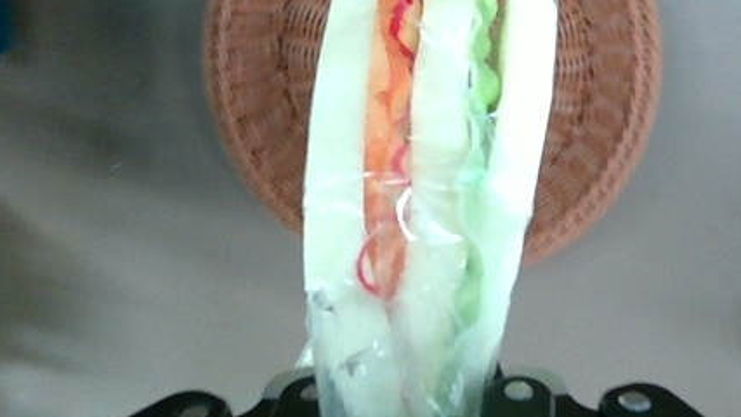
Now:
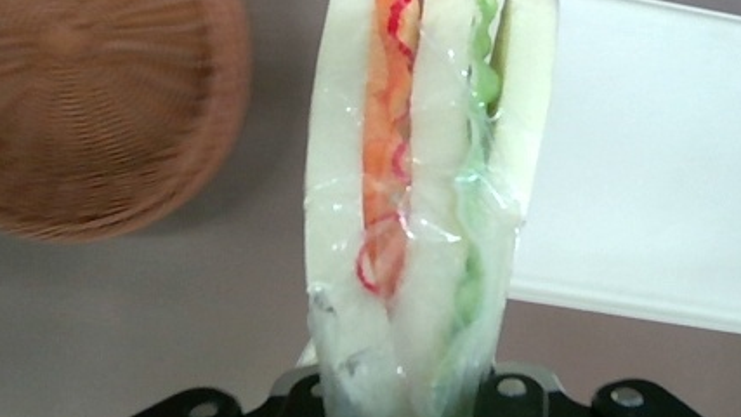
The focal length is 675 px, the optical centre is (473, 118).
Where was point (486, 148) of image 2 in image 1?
moved
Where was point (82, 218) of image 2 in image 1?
hidden
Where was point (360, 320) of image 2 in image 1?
moved
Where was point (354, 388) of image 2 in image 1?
moved
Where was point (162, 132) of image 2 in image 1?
hidden
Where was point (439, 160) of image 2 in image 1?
moved
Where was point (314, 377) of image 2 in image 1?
on the gripper
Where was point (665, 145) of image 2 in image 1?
out of view
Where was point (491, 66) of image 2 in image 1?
moved
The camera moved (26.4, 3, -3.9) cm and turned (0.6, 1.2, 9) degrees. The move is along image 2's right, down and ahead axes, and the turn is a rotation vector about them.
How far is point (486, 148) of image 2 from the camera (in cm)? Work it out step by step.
Same point in image 1: it moved, so can't triangulate
Depth by eye ≈ 14.4 cm
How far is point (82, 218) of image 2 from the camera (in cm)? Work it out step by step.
Same point in image 1: hidden, so can't triangulate
Depth by eye ≈ 50.6 cm
